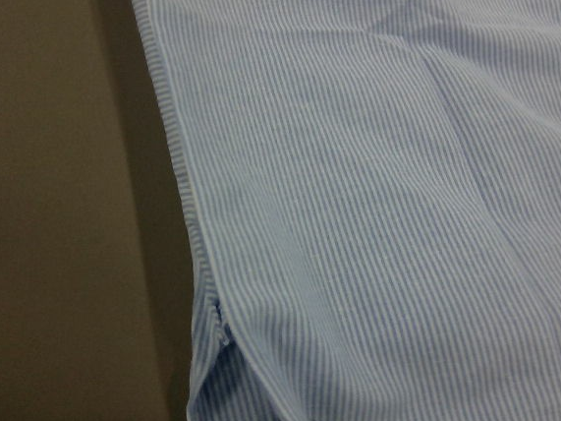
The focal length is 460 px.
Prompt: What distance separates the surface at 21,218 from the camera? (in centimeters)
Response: ~17.3 cm

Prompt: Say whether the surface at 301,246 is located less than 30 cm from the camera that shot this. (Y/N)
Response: Y

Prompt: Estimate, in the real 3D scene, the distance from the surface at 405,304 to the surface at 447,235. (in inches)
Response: ~1.4 in

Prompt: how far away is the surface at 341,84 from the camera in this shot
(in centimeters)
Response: ~21.3 cm

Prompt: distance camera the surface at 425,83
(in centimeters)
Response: ~22.4 cm

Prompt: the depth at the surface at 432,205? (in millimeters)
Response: ~196 mm

